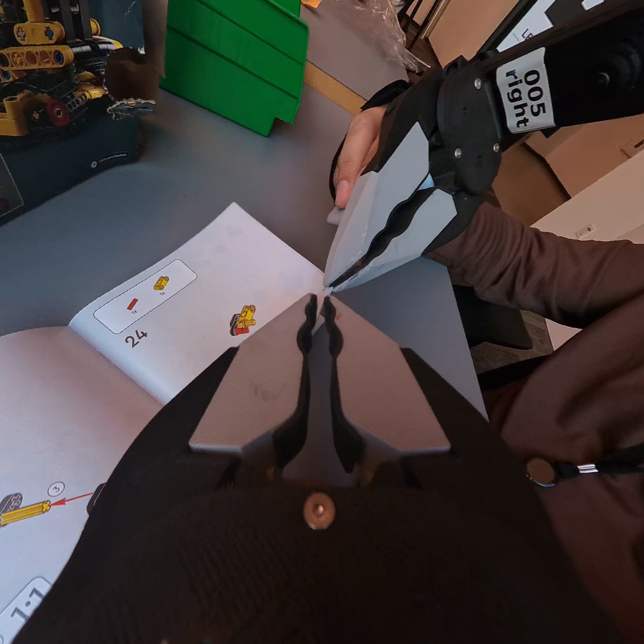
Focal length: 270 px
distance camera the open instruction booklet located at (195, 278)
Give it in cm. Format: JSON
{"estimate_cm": 18.1}
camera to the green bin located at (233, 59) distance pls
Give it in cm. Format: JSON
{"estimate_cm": 23.7}
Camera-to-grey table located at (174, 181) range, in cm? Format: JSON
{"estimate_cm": 21.5}
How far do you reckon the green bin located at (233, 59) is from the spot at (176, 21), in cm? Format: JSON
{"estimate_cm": 4.5}
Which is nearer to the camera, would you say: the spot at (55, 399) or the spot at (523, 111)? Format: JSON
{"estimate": "spot at (55, 399)"}
